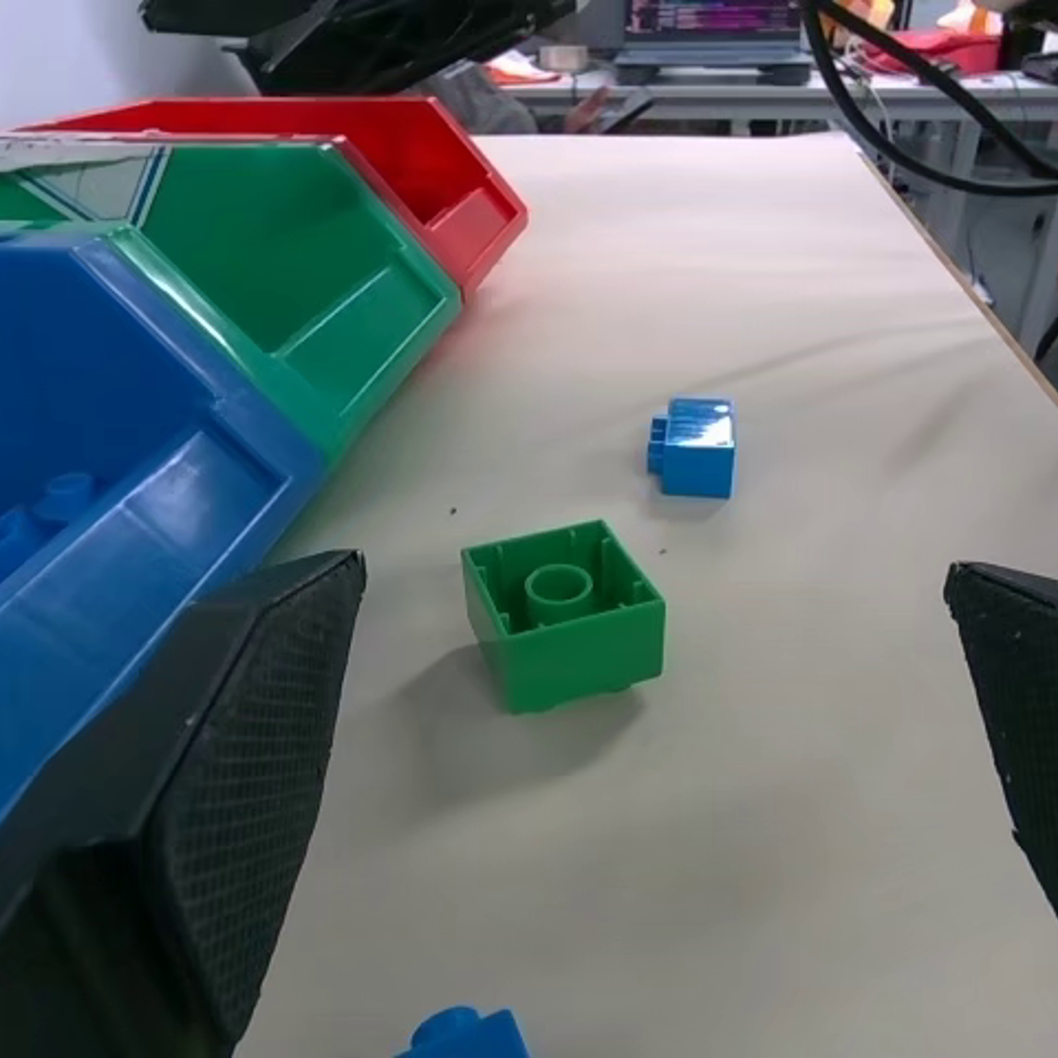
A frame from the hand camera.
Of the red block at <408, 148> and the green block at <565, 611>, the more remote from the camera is the red block.
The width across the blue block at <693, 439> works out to 24 millimetres.
